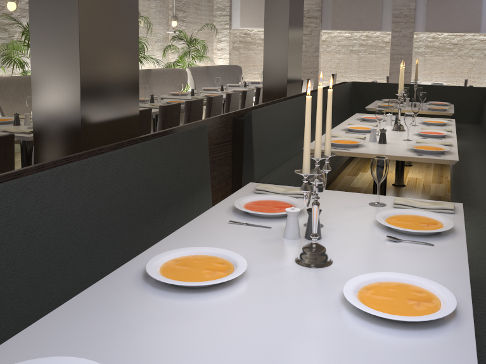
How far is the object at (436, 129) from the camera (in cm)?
526.3
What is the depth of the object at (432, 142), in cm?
448.0
